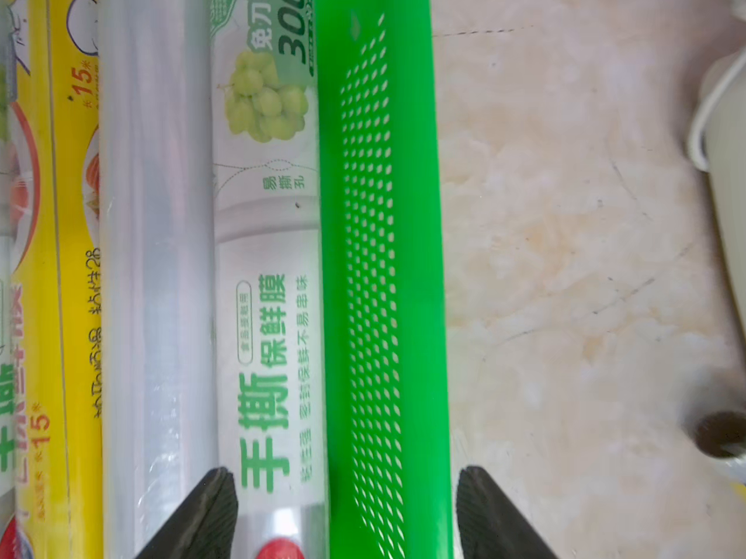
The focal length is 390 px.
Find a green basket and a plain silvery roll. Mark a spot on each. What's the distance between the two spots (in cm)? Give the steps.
Green basket: pixel (381, 219), depth ≈ 18.6 cm
Plain silvery roll: pixel (156, 122), depth ≈ 16.6 cm
Difference across the image ≈ 10.4 cm
Depth difference = 18.6 − 16.6 = 2.0 cm
Straight-line distance = √(difference across the image² + depth difference²) = √(10.4² + 2.0²) = 10.6 cm
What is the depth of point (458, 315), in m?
0.262
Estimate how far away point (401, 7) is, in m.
0.168
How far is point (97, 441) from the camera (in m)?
0.167
